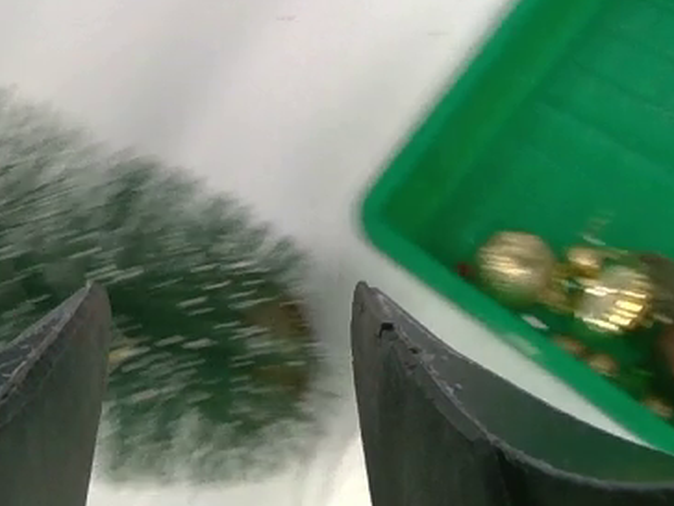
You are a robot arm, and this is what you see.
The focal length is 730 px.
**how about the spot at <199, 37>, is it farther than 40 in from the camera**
no

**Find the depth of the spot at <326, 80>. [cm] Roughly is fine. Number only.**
44

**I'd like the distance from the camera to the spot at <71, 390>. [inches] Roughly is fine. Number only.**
4

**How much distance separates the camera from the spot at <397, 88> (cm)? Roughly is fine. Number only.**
43

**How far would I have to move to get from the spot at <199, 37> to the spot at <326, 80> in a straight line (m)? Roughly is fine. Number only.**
0.10

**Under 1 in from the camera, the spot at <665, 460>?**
no

